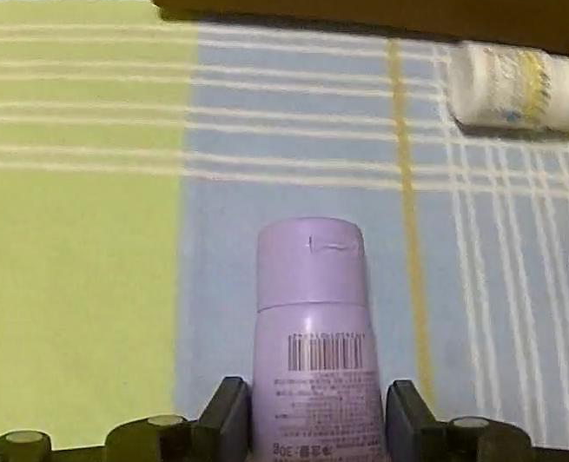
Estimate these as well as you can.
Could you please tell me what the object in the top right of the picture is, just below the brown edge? A white bottle lying on its side
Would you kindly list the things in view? A purple bottle between black gripper fingers, a white bottle, a brown object at the top edge, and a striped cloth.
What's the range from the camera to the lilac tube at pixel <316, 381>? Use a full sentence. The lilac tube at pixel <316, 381> has a depth from the camera of 14.3 cm.
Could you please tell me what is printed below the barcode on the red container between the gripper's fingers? The container is purple, with small text below the barcode.
